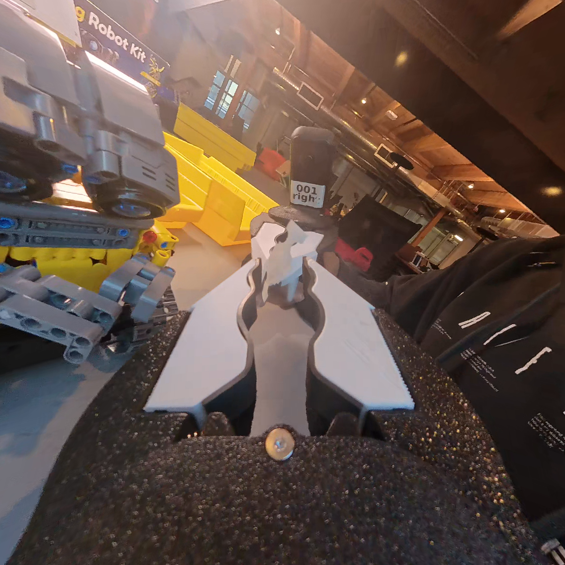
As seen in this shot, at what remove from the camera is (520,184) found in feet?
12.010

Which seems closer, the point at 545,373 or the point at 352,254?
the point at 545,373

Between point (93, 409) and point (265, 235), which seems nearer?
point (93, 409)

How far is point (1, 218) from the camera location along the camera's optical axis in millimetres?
105

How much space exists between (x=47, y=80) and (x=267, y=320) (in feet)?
1.009

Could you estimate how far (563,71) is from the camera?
2.756 metres

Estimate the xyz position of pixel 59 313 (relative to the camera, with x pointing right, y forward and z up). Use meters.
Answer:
(-0.083, 0.095, -0.012)

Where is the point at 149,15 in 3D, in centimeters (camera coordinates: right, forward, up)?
(-27.6, 53.4, 55.6)

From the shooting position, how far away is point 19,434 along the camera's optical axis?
0.134 meters

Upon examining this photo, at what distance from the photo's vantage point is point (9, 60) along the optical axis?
0.251 feet

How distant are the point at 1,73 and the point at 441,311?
431 millimetres

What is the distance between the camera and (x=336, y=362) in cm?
7.4

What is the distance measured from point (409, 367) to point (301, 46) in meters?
6.175

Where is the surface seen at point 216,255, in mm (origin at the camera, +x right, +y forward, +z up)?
(-117, 447, 48)

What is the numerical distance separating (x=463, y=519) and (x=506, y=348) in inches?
10.72

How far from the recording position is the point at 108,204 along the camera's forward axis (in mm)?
116

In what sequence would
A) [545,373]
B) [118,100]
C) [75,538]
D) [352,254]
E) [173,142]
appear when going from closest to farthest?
[75,538], [118,100], [545,373], [173,142], [352,254]

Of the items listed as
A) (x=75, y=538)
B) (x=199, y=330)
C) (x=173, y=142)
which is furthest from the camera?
(x=173, y=142)

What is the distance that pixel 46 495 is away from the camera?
0.165 ft

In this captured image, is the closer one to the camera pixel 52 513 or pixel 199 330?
pixel 52 513

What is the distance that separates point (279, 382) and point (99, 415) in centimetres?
22.8

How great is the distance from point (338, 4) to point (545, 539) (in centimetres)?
449.4

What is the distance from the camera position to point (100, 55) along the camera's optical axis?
0.481 meters
